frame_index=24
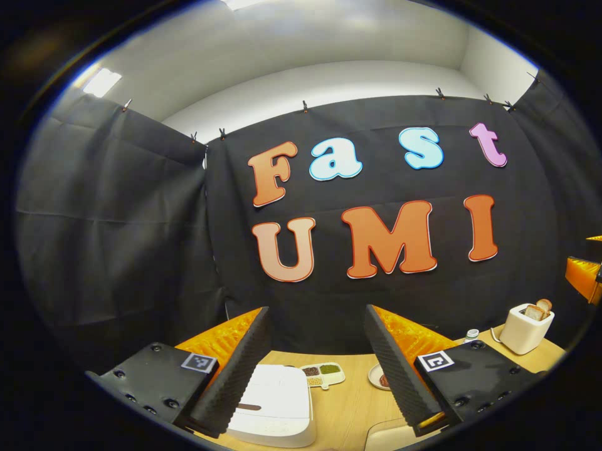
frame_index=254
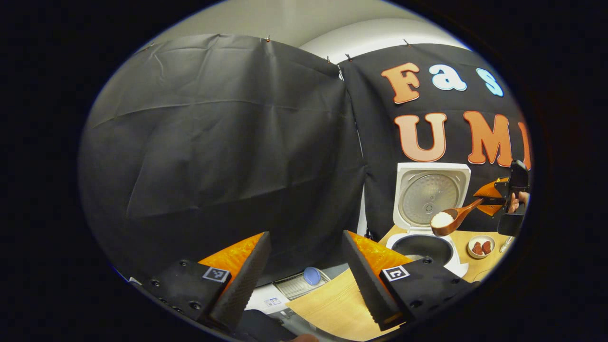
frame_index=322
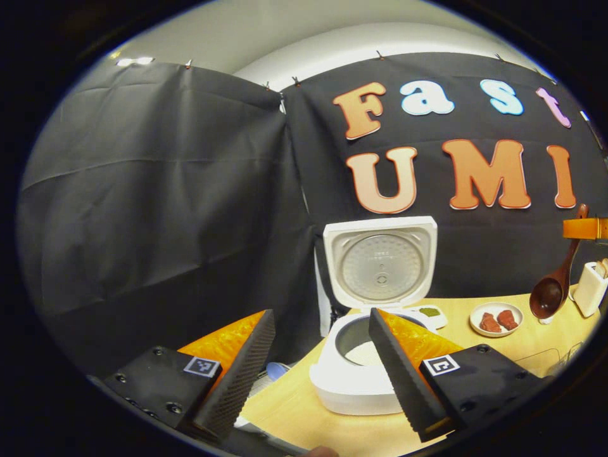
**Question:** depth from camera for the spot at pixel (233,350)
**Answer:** 0.084 m

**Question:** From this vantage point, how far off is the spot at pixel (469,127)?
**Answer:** 0.495 m

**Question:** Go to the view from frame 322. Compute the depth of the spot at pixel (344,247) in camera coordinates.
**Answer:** 0.424 m

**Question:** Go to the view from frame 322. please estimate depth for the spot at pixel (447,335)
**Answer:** 0.387 m

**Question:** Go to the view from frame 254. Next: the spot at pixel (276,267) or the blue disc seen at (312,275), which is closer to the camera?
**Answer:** the spot at pixel (276,267)

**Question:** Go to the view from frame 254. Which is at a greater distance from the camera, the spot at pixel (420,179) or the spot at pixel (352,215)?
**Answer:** the spot at pixel (352,215)

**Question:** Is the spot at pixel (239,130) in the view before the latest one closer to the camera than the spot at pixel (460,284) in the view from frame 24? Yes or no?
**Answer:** yes

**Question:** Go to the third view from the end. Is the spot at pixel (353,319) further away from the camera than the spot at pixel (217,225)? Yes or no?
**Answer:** no

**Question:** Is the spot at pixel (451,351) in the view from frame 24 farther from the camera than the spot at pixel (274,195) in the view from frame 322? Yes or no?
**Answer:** no

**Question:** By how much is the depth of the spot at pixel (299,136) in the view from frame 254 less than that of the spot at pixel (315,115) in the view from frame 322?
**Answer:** 0.325 m

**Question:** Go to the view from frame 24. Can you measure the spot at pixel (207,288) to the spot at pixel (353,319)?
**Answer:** 0.768 m

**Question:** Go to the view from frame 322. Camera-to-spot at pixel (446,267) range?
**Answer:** 0.679 m

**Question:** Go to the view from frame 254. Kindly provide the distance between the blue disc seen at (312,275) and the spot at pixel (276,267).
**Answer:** 0.527 m

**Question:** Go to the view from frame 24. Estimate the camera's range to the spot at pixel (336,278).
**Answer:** 0.788 m

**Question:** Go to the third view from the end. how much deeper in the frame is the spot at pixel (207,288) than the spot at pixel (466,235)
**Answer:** 0.374 m

